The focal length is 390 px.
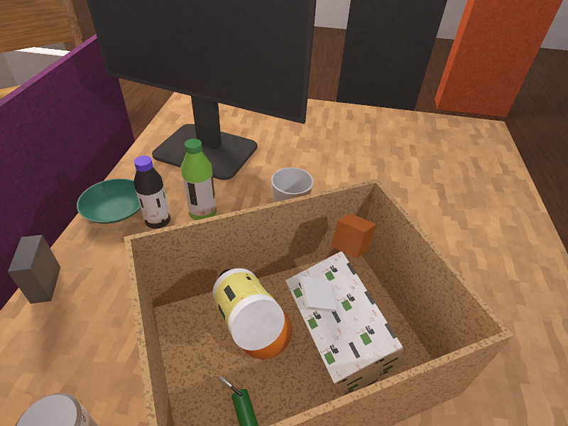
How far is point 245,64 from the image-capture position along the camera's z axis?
2.534 ft

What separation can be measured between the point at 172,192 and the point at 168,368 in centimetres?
40.0

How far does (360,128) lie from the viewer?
1080mm

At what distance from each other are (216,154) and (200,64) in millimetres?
215

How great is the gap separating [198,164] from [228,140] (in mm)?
301

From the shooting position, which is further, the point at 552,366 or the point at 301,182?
the point at 301,182

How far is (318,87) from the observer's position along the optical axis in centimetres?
270.7

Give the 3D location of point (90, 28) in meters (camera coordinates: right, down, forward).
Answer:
(-0.959, -0.913, 1.935)

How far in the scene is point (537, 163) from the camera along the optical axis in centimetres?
215.2

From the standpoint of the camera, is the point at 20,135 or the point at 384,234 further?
the point at 20,135

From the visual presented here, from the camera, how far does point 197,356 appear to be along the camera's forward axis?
1.927 ft

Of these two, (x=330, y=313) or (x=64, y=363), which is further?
(x=64, y=363)

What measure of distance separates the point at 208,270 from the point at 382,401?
1.073 ft

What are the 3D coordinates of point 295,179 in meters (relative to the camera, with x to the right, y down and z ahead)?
(0.022, -0.067, 0.778)

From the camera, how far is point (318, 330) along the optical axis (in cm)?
51.7

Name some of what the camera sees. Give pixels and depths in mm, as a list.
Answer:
- monitor [212, 63]: 799 mm
- block [353, 235]: 560 mm
- box [349, 328]: 506 mm
- tile [317, 294]: 522 mm

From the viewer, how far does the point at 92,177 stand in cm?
120.1

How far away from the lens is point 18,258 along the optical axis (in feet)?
1.98
